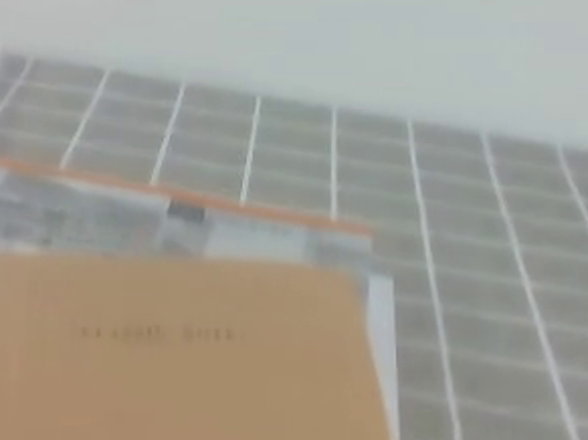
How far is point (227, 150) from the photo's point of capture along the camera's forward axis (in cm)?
68.1

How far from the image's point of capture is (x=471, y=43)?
0.741 m

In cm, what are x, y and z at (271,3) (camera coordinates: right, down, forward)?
(-1.3, -13.1, 73.1)

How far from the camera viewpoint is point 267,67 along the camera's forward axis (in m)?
0.751

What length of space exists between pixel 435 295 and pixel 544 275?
0.071m

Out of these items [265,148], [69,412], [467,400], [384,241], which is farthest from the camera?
[265,148]

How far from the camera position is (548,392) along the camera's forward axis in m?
0.511

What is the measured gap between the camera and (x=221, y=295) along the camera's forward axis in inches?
16.66

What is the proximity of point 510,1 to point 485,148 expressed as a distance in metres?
0.091

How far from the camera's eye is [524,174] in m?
0.727

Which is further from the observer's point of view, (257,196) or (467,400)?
(257,196)

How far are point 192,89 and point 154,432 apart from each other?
0.432m

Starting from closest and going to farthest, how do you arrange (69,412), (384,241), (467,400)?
(69,412), (467,400), (384,241)

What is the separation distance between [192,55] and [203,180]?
5.43 inches

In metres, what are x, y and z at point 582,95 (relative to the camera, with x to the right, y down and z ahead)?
(0.178, -0.077, 0.757)

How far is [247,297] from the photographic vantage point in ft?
1.392

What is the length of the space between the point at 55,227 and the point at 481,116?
0.363m

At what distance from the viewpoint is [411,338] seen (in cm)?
53.1

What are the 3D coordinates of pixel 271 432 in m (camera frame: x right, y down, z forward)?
(-0.007, 0.062, 0.358)

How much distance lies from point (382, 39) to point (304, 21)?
0.162 feet

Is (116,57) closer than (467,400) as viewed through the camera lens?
No

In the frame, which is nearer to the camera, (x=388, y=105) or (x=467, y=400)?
(x=467, y=400)

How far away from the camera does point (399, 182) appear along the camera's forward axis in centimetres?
68.6
